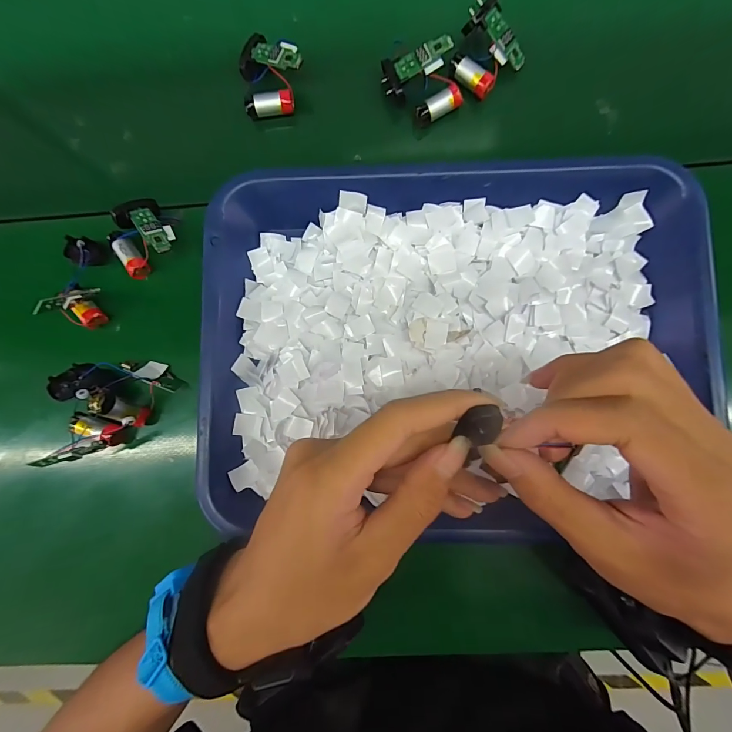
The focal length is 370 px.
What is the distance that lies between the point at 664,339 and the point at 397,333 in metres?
0.184

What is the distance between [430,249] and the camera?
0.872 ft

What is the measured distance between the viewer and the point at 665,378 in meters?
0.142

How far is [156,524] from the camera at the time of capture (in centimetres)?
27.0

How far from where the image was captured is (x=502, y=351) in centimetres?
25.6

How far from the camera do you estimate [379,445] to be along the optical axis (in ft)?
0.457

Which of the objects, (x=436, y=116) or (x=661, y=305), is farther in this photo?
(x=436, y=116)

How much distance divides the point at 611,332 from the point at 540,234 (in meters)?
0.087

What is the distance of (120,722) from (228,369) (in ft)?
0.660

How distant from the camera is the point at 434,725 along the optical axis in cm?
29.2

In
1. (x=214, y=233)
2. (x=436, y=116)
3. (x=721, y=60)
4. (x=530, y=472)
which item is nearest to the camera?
(x=530, y=472)

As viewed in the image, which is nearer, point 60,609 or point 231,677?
point 231,677

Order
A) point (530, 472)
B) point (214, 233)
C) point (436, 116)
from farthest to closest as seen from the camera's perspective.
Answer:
point (436, 116) → point (214, 233) → point (530, 472)

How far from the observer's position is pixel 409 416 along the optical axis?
0.145 metres

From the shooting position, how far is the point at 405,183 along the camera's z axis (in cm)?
25.3

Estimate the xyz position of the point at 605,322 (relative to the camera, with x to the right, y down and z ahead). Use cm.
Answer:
(16.9, -3.1, 25.9)

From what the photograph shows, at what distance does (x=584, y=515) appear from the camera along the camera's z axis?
14.7 centimetres

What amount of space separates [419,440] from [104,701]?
233 millimetres

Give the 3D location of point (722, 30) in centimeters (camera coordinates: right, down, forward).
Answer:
(43.2, -40.6, 44.4)

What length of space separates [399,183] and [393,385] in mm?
140

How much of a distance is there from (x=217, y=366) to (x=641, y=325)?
0.977 ft

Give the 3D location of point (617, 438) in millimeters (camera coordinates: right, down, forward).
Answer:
(87, 25, 127)
